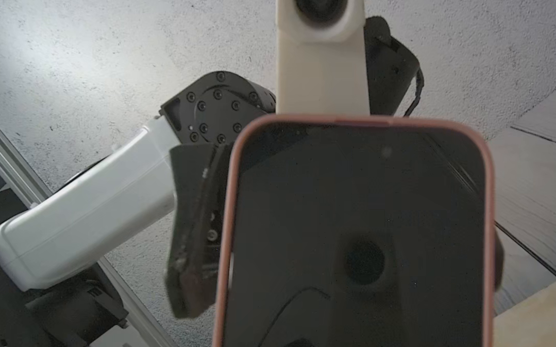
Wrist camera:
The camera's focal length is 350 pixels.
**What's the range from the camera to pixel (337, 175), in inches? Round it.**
3 in

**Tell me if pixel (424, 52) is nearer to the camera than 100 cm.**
yes

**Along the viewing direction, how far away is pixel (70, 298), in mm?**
332 mm

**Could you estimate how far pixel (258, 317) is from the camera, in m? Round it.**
0.09 m

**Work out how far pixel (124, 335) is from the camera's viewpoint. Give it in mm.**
334 mm

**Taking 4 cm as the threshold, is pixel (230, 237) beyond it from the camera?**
yes

